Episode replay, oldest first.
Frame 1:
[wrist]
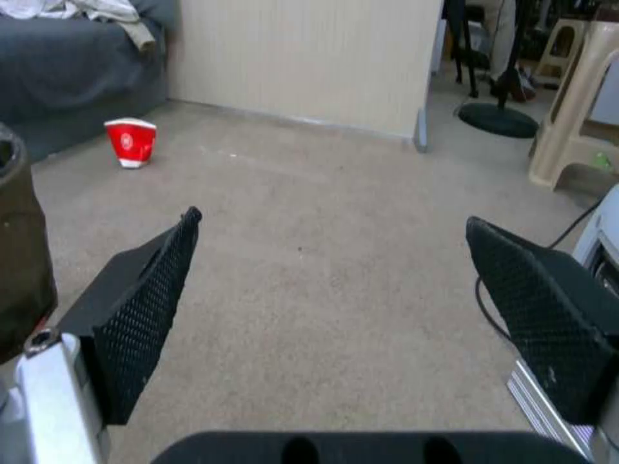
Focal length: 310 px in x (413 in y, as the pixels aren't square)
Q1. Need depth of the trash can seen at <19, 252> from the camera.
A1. about 0.365 m

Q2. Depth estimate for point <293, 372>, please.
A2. about 0.493 m

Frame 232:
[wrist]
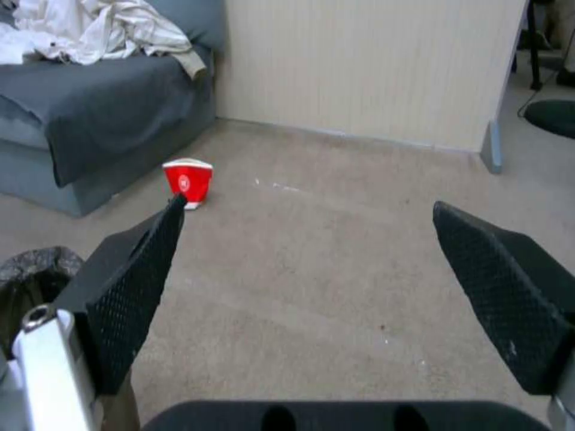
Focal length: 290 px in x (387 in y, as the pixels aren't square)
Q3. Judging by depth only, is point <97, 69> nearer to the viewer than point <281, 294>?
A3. no

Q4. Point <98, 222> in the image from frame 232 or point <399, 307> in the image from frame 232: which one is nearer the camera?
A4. point <399, 307> in the image from frame 232

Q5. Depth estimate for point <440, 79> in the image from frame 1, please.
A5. about 2.487 m

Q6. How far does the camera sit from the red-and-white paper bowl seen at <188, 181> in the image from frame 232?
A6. about 0.873 m

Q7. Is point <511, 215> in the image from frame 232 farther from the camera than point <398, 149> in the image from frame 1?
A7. no

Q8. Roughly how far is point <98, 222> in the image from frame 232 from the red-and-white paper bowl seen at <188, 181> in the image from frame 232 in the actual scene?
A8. about 0.276 m

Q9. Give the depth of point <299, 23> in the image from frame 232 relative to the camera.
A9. about 1.170 m

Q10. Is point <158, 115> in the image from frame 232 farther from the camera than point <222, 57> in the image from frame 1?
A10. no

